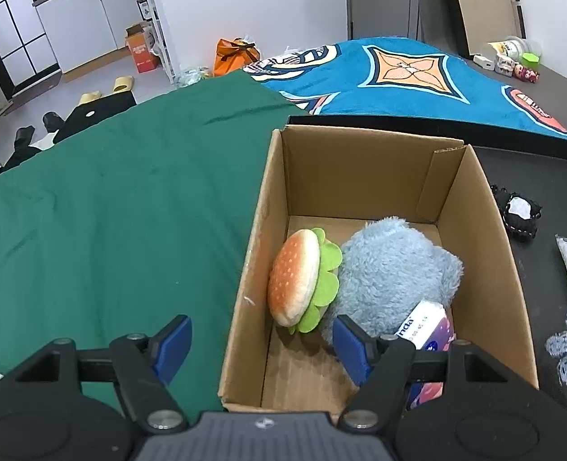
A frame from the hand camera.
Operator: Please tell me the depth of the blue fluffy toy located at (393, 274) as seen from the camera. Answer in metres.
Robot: It's 0.177 m away.
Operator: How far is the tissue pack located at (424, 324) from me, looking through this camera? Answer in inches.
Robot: 6.3 in.
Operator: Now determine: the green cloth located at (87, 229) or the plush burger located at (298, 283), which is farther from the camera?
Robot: I think the green cloth.
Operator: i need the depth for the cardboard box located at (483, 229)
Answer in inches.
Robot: The camera is 7.5 in from the cardboard box located at (483, 229).
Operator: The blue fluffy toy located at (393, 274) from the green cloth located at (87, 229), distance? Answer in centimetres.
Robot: Somewhere around 34.1 cm.
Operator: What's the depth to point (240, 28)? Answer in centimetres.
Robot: Point (240, 28) sits about 132.3 cm away.
